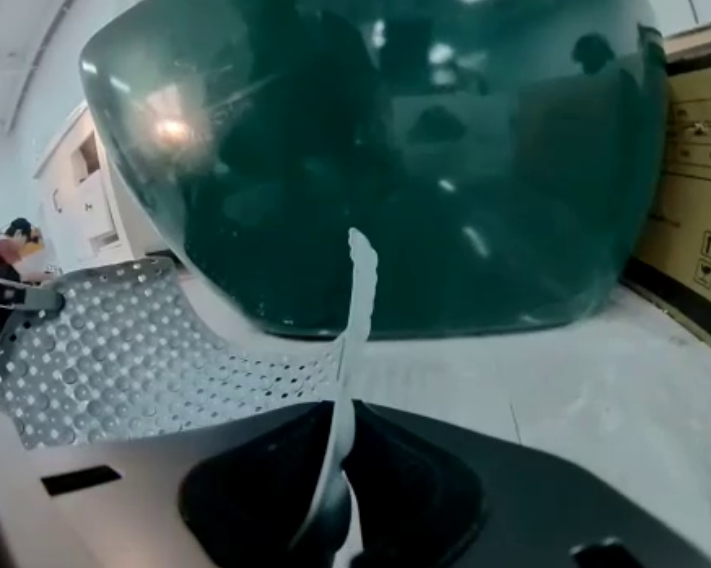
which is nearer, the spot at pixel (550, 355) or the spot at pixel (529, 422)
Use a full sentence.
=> In the comparison between the spot at pixel (550, 355) and the spot at pixel (529, 422), the closer to the camera is the spot at pixel (529, 422).
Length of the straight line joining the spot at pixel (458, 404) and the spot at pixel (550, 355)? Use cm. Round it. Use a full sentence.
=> Taking depth into account, the spot at pixel (458, 404) and the spot at pixel (550, 355) are 17cm apart.
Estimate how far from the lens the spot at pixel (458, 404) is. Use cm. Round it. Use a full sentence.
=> From the viewpoint of this photo, the spot at pixel (458, 404) is 26cm away.
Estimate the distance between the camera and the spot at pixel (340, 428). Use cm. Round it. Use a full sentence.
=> By my estimate, the spot at pixel (340, 428) is 10cm from the camera.
